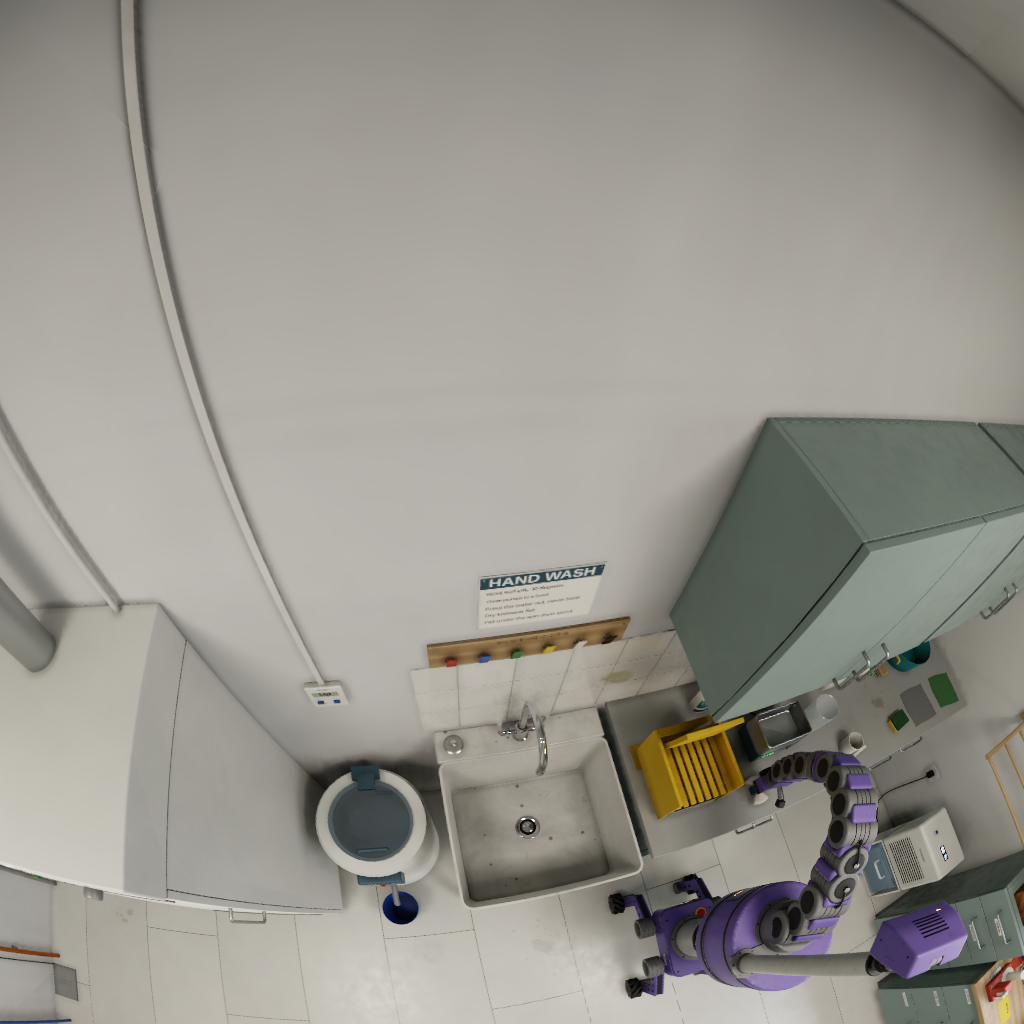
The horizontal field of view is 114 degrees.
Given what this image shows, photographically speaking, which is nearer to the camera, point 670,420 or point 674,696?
point 670,420

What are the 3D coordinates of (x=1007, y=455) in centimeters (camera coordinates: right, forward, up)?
(131.0, 90.5, 14.9)

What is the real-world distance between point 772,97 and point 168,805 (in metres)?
1.47

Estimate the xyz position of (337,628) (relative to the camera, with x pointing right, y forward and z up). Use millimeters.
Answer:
(-372, 1035, -248)

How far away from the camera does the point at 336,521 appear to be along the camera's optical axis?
81.2 cm

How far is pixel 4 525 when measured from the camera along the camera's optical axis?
0.63 metres

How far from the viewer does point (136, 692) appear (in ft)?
2.37

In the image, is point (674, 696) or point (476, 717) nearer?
point (476, 717)

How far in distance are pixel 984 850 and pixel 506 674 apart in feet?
8.48

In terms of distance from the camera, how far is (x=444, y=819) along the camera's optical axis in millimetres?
2073

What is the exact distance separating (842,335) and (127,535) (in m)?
1.29

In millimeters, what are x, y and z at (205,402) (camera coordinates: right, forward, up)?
(-412, 597, 147)

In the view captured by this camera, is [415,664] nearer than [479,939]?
Yes

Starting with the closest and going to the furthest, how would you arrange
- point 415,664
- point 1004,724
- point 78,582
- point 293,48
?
1. point 293,48
2. point 78,582
3. point 415,664
4. point 1004,724

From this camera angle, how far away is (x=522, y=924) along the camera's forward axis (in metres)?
1.74

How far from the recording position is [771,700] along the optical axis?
1.06m

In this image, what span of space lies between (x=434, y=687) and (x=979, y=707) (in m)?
2.42

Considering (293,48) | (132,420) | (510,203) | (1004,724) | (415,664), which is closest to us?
(293,48)

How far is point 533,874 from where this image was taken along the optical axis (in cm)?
149.2

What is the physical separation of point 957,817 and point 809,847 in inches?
32.39

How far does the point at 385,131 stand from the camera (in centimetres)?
42.1

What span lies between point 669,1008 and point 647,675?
1686 millimetres

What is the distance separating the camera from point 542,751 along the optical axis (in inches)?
48.39
